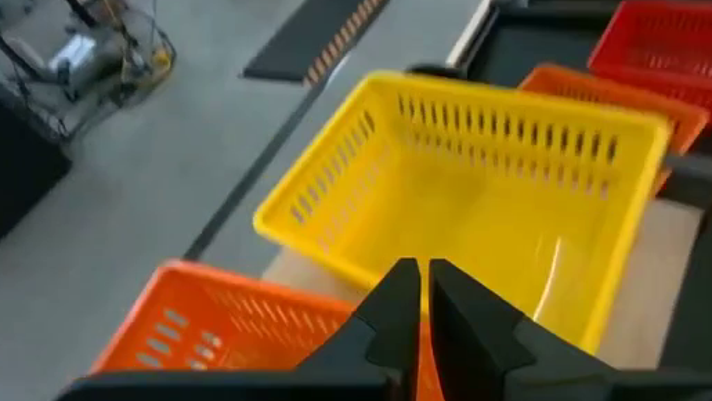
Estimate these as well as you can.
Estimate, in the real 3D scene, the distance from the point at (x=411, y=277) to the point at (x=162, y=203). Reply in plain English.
Just about 2.0 meters.
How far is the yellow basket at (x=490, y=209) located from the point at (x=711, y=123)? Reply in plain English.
Close to 0.3 meters.
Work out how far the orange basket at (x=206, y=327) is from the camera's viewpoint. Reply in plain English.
That's 0.2 meters.
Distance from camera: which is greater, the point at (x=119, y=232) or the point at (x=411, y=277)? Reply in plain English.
The point at (x=119, y=232), it's more distant.
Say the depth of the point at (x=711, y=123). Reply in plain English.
It's 0.4 meters away.
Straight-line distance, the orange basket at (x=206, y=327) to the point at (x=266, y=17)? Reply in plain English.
Approximately 2.7 meters.
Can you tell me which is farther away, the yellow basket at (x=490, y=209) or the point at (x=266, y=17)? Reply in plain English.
The point at (x=266, y=17) is further.
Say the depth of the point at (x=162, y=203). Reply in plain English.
Its depth is about 1.9 meters.
